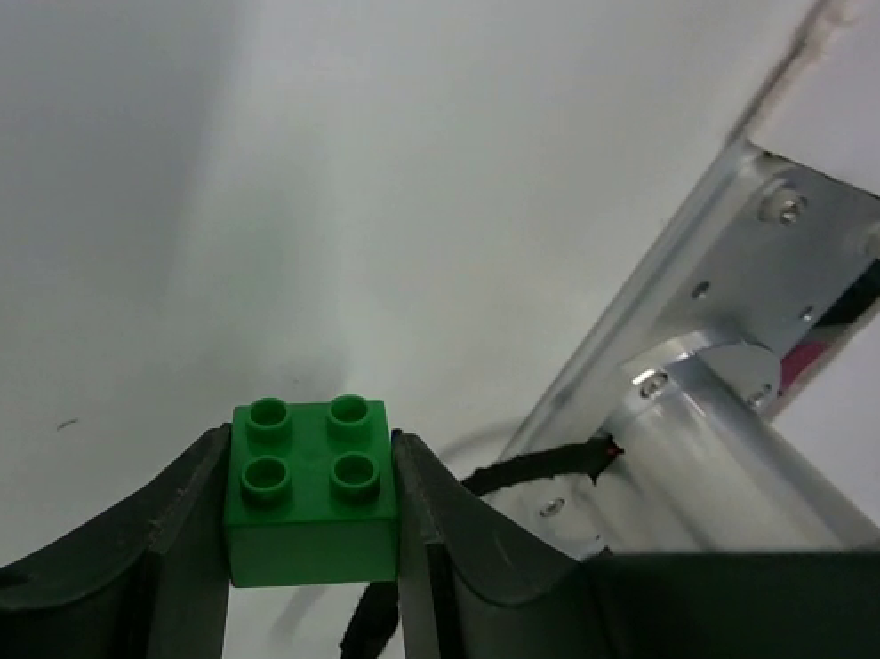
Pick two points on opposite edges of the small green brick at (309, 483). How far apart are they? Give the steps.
Real span ≈ 3.6 cm
Edges: (306, 404), (313, 583)
Span in pixels = √((313 - 306)² + (583 - 404)²) = 179 px
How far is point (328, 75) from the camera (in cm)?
12.9
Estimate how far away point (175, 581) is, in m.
0.090
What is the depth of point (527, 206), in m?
0.168
